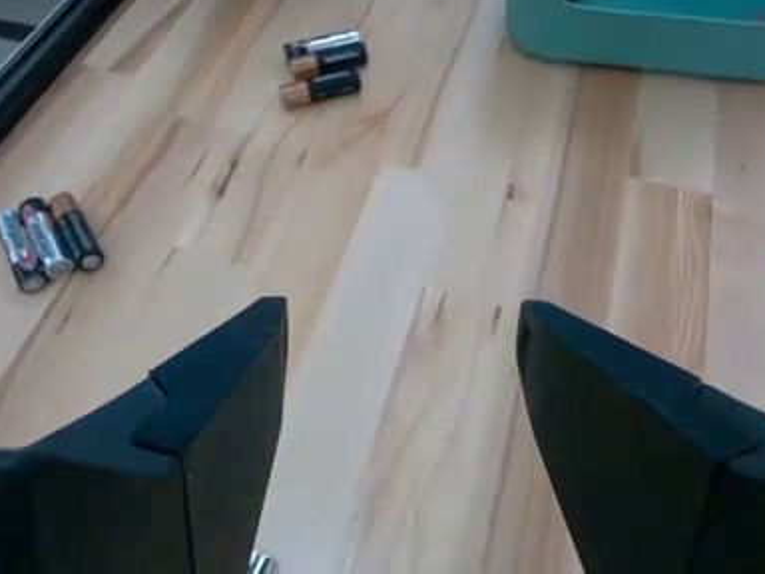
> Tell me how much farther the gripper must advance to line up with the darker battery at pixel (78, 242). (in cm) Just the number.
20.9
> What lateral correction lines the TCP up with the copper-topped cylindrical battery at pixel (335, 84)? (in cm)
left by 1.9
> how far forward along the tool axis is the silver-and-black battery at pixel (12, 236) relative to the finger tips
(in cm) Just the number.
21.2
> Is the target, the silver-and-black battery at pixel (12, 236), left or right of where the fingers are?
left
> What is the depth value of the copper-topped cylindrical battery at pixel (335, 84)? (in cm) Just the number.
39.1
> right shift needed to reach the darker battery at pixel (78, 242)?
no
